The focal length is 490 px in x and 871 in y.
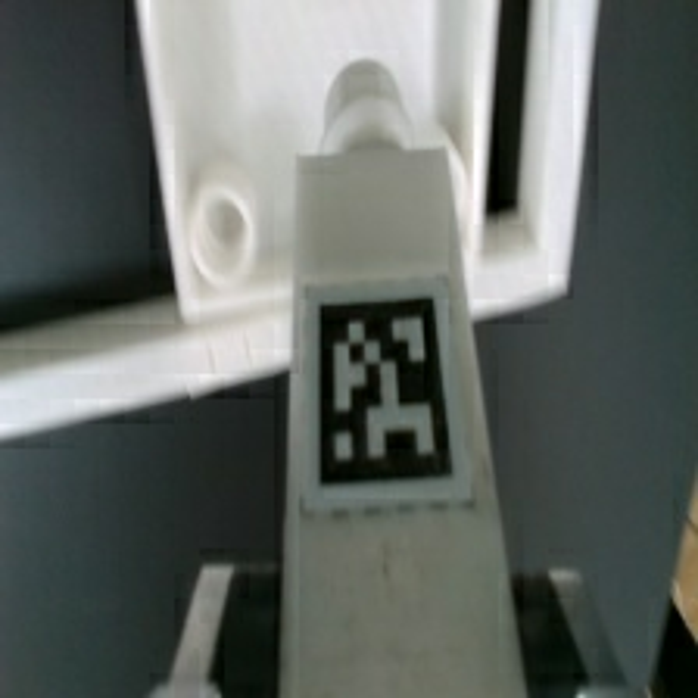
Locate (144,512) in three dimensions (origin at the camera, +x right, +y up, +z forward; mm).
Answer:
(-131, -60, 310)

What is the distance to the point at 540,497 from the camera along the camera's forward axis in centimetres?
34.8

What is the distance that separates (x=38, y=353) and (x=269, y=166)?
13.7cm

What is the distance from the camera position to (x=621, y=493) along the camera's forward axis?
0.357 metres

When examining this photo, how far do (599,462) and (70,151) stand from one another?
34.7 cm

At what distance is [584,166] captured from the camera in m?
0.286

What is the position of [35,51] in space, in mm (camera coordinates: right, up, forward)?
(-154, 80, 238)

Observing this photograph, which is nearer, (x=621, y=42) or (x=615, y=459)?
(x=621, y=42)

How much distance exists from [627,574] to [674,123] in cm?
19.7

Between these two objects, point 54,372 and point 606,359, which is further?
point 606,359

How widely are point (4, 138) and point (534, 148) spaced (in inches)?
10.96

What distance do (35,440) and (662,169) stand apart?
37.8 centimetres

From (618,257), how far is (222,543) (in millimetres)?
272

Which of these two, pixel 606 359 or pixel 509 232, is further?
pixel 606 359

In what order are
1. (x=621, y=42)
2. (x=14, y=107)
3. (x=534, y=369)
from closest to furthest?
(x=14, y=107)
(x=621, y=42)
(x=534, y=369)

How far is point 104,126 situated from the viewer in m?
0.251

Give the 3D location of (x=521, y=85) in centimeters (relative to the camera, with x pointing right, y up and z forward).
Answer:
(9.1, 7.9, 26.9)

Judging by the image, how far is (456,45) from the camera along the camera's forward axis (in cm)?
25.9

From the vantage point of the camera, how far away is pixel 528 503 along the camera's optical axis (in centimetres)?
34.8

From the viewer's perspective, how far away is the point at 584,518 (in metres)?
0.359

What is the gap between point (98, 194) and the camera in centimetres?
25.9

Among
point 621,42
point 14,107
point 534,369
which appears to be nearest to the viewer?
point 14,107

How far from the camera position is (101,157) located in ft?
0.836
